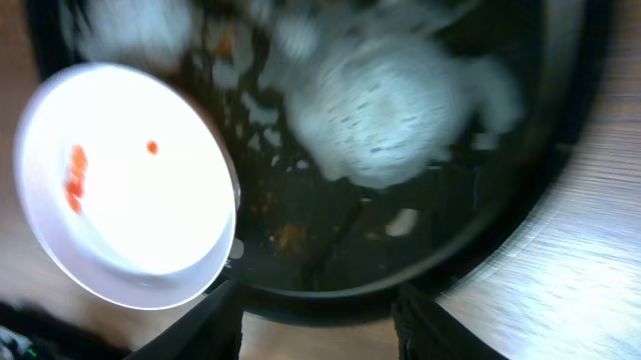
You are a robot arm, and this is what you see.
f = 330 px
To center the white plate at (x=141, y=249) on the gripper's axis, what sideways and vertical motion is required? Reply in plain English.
In the gripper's frame, pointing the fingers straight at the white plate at (x=141, y=249) calls for a shift of 6.2in to the left and 4.1in down.
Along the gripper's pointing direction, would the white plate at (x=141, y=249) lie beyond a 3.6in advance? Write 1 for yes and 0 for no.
1
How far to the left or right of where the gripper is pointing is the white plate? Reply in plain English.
The sideways correction needed to align the end effector with the white plate is 6.2in to the left.
